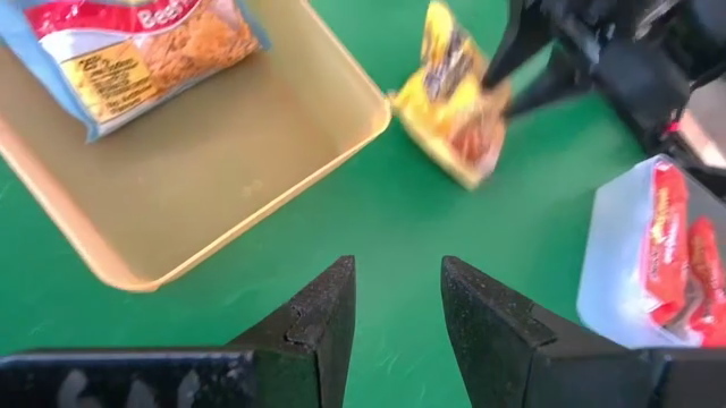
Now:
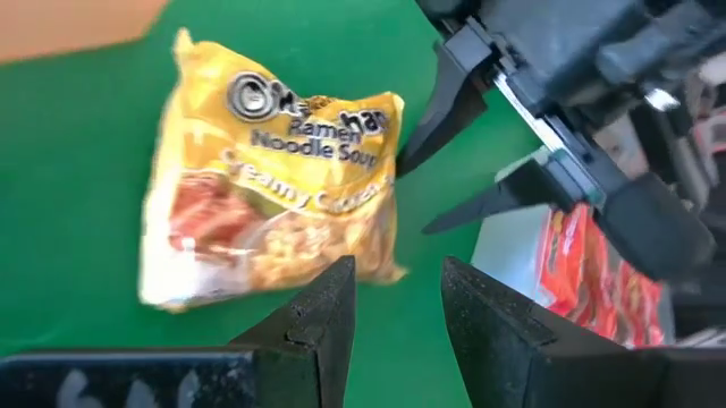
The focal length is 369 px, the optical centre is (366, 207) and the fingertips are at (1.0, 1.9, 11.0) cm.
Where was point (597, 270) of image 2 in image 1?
[707, 268]
